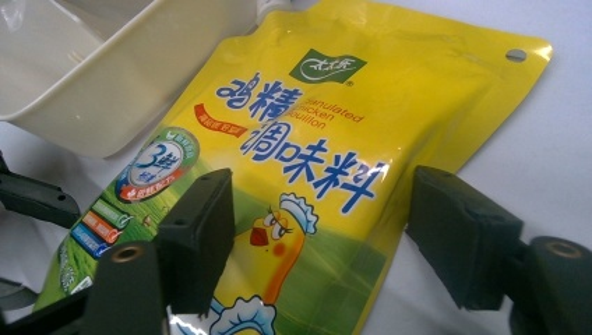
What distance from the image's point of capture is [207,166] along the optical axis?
0.122 meters

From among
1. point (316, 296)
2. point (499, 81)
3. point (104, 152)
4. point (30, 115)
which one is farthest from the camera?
point (104, 152)

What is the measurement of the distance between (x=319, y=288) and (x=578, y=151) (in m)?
0.093

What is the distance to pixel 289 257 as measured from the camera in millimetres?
92

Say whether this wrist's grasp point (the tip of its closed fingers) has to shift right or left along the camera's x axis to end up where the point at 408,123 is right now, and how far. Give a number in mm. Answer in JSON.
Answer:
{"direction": "right", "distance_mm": 30}

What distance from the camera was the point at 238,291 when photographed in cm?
8.7

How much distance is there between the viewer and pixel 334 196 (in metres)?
0.097

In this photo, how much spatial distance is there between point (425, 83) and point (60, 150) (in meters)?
0.225

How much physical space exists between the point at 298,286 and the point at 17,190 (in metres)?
0.151

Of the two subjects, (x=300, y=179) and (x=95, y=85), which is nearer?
(x=300, y=179)

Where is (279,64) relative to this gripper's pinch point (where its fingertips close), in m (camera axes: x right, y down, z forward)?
(-0.016, -0.057, 0.031)

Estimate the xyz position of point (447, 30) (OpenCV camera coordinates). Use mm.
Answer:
(67, -61, 132)

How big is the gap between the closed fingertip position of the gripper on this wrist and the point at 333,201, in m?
0.017

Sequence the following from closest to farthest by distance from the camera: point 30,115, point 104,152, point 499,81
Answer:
point 499,81, point 30,115, point 104,152

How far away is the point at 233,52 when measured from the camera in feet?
0.523

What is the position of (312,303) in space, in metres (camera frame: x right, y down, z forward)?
(0.005, 0.038, 0.086)

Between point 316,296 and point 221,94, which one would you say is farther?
point 221,94

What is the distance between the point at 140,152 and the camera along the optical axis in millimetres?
140

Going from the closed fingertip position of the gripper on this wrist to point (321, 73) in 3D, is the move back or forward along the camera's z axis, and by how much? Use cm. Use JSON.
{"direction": "forward", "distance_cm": 2.2}

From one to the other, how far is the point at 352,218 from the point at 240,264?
3.6 cm

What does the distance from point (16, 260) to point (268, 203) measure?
6.34 inches

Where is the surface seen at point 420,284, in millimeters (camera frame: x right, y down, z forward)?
(39, 36, 93)

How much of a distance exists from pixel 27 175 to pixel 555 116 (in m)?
0.286

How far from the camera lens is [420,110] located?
10.7 cm

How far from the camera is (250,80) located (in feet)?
0.473

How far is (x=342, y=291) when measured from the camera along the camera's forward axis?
0.088 meters

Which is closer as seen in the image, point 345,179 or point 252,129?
point 345,179
